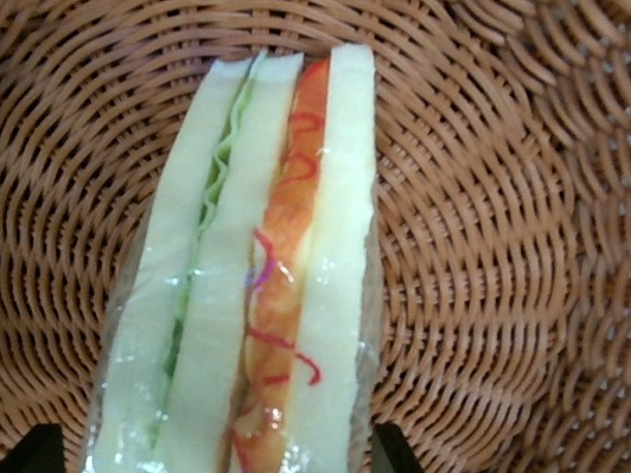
### the point at (613, 209) vs the sandwich at (241, 340), which is further away
Return JSON.
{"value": "point at (613, 209)"}

### Tell me the distance between the point at (350, 280) and the point at (613, 209). Measure in inches. Return JSON.
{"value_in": 3.8}

### How much distance separates the camera from the woven basket floor at (493, 199) in inches? Return JSON.
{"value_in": 6.7}

### Depth of the point at (362, 281) from the viewer in inches? Return JSON.
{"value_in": 4.4}

### Please identify which of the point at (350, 280) and the point at (548, 412) is nearest the camera. Return JSON.
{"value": "point at (350, 280)"}

### Give me the depth of the point at (556, 74). Measure in inches. Return JSON.
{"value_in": 6.1}

